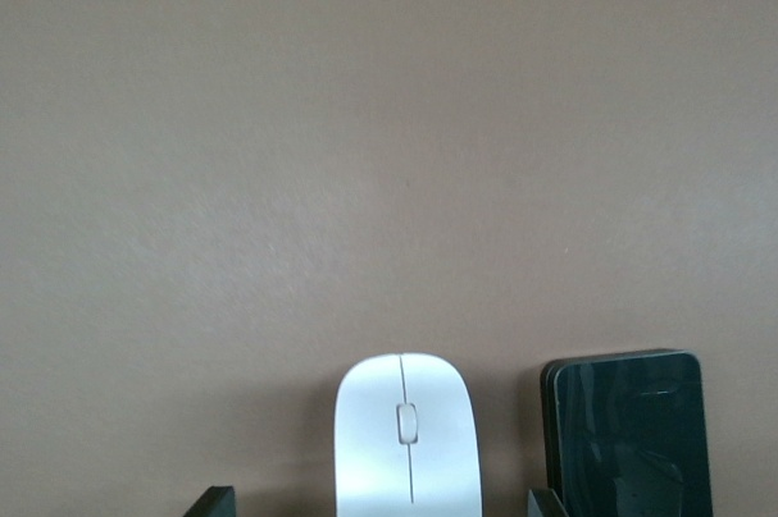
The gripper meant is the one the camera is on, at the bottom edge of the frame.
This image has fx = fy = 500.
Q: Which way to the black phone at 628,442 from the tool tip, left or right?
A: Right, that's it.
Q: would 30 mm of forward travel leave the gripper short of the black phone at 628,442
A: yes
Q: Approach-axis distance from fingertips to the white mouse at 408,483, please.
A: I'd say 3.4 cm.
